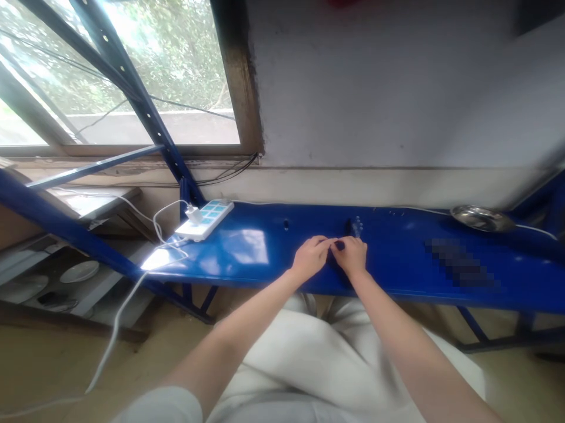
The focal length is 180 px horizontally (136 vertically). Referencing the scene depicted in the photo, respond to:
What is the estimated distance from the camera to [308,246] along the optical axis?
41.6cm

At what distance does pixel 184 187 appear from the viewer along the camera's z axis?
0.675 metres

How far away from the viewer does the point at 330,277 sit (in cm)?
42.8

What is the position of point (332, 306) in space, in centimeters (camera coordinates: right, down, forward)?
(14.5, 36.2, 52.0)

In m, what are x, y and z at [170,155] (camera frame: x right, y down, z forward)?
(-0.364, -0.241, 0.604)

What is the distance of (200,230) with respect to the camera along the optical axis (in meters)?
0.554

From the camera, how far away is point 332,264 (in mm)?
431

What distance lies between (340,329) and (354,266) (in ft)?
0.632

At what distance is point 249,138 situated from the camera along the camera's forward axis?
22.63 inches

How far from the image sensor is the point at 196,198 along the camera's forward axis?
74.0cm

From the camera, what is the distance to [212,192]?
2.429ft

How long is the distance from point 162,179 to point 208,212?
285 mm

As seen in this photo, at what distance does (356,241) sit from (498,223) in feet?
1.810

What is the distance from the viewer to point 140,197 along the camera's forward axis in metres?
0.801

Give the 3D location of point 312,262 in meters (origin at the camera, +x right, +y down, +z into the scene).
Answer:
(0.065, 0.145, 0.393)

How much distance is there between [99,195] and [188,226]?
451mm
